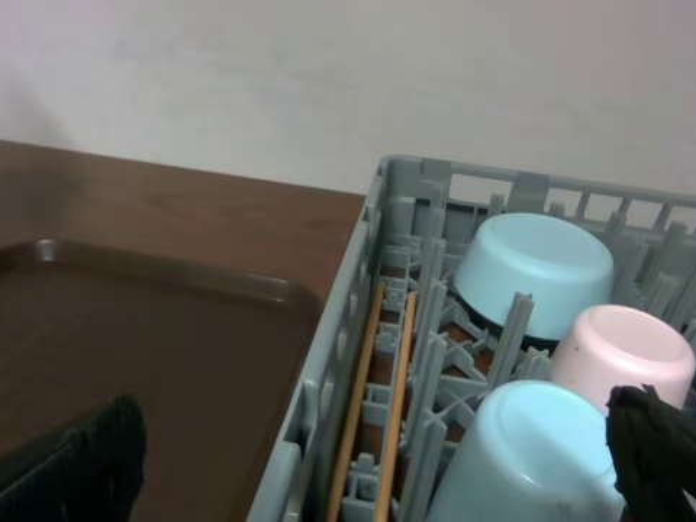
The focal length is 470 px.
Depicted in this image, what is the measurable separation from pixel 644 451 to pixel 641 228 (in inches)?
17.56

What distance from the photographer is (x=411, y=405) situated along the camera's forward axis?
28.2 cm

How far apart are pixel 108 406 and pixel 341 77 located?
534 millimetres

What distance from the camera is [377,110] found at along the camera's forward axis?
57.0 centimetres

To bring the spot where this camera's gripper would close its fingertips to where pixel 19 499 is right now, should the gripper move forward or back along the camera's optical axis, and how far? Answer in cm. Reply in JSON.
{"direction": "back", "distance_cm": 2.9}

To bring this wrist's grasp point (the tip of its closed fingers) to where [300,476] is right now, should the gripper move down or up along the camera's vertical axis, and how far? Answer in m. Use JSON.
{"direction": "down", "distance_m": 0.049}

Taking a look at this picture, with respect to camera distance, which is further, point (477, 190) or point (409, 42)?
point (409, 42)

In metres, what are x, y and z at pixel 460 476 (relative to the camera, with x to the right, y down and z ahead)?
(0.044, 0.085, 0.184)

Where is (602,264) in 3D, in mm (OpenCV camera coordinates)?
(175, 2, 316)

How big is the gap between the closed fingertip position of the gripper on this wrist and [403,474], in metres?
0.19

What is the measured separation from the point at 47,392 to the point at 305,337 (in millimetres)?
172

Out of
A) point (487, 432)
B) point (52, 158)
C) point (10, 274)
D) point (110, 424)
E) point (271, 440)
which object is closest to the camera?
point (110, 424)

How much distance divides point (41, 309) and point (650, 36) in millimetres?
630

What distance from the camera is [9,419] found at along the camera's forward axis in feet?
0.94

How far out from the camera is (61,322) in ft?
1.19

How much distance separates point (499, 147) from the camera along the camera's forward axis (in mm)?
560

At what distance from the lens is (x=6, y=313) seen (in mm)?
366

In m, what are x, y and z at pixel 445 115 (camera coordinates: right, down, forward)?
(0.117, -0.174, 0.556)

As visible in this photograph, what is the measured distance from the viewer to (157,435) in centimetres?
28.3

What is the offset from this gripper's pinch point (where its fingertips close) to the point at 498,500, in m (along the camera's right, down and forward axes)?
(0.049, 0.050, 0.068)

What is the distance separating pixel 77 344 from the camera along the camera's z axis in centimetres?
34.4

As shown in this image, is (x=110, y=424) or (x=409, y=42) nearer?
(x=110, y=424)

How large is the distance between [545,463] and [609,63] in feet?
1.61

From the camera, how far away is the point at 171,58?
23.21 inches

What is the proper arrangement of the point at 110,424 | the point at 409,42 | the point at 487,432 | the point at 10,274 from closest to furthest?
the point at 110,424 < the point at 487,432 < the point at 10,274 < the point at 409,42

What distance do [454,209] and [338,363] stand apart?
0.28 m

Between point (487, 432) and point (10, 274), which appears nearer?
point (487, 432)
